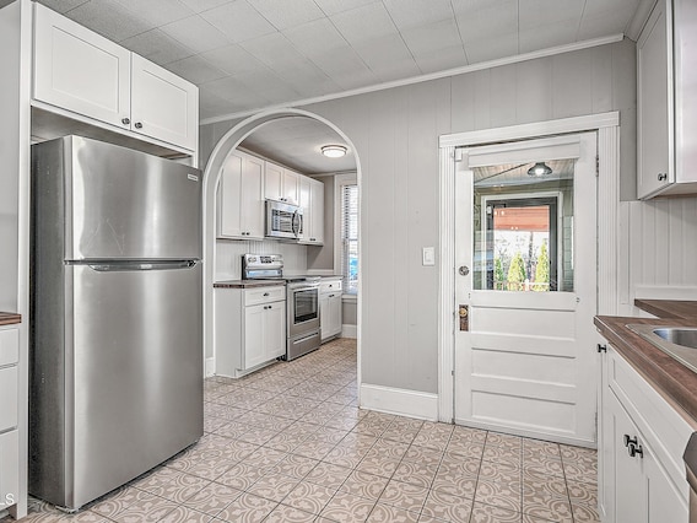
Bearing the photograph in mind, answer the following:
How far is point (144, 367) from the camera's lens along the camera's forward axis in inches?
81.1

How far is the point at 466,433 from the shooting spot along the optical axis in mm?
2631

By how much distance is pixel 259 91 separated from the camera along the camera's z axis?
3.14 metres

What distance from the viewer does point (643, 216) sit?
91.3 inches

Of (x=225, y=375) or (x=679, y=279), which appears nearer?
(x=679, y=279)

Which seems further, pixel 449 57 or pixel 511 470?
pixel 449 57

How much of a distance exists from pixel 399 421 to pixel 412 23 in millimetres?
2508

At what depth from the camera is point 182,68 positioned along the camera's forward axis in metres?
2.75

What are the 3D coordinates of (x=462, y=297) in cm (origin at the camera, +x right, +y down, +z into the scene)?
(78, 25, 277)

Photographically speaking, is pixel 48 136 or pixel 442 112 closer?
pixel 48 136

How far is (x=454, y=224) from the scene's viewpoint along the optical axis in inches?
109

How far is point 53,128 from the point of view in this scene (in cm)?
219

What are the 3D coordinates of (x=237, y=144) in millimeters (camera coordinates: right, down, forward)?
(-1030, -1087, 3718)

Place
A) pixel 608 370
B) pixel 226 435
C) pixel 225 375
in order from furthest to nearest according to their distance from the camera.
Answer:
pixel 225 375, pixel 226 435, pixel 608 370

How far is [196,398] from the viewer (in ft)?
7.87

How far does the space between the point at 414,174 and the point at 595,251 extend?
1.25 m

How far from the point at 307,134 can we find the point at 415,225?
6.35 feet

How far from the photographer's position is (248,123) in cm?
359

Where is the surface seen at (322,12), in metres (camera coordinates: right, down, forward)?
(-0.14, -1.32, 2.13)

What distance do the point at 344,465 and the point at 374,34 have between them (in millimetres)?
2459

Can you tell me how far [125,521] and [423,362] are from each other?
1.92 m

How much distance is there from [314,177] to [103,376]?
469cm

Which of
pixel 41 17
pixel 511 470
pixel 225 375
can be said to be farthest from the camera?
pixel 225 375
